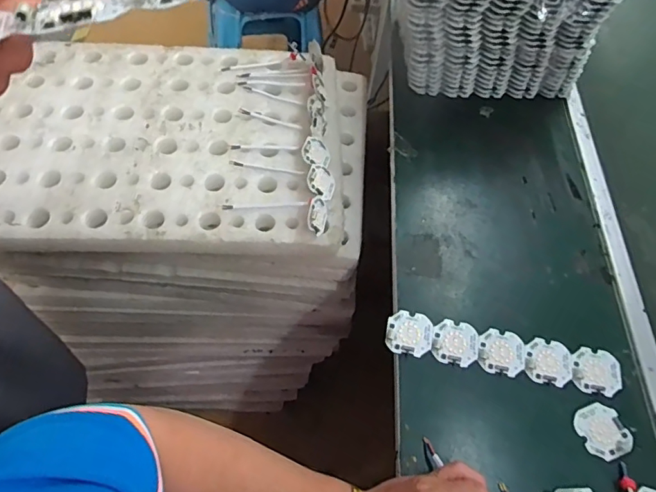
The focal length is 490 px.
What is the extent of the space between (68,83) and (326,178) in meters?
0.424

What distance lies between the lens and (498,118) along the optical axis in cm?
67.4

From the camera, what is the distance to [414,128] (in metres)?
0.672

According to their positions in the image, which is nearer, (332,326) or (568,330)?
(568,330)

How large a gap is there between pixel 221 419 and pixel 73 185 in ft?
2.309

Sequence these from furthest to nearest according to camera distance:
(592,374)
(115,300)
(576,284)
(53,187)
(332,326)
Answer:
(332,326) > (115,300) > (53,187) > (576,284) > (592,374)

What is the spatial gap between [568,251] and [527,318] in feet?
0.360

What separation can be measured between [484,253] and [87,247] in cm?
47.8

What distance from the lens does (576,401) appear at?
0.482 meters

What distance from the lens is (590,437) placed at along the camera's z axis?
0.467 meters

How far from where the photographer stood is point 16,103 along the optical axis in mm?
700

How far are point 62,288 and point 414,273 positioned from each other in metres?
0.567

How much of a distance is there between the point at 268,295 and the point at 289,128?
0.254 meters

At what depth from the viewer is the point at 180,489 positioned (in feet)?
1.164

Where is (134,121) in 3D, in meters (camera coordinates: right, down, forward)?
(-0.276, -0.178, 0.697)

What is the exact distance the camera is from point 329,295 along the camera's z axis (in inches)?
28.81

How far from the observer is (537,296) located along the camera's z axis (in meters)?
0.545

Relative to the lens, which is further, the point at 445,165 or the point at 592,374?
the point at 445,165

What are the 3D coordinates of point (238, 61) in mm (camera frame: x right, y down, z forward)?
(-142, -294, 776)

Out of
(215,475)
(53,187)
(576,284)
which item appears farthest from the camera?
(53,187)

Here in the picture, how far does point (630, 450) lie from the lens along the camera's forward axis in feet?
1.505

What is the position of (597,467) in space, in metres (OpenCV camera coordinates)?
(0.249, 0.205, 0.451)
